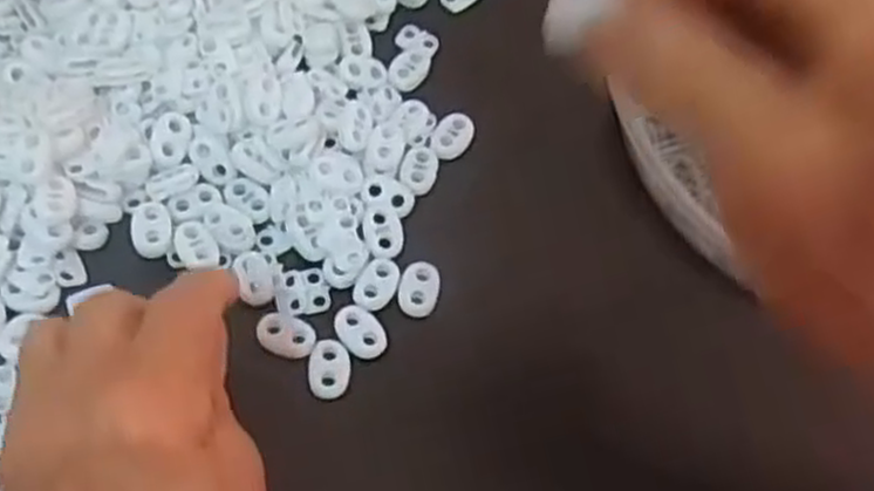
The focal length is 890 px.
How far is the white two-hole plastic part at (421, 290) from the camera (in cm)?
34.9
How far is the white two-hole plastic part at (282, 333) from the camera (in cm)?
33.6
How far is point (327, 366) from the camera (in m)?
0.330
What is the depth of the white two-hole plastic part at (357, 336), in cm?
33.9
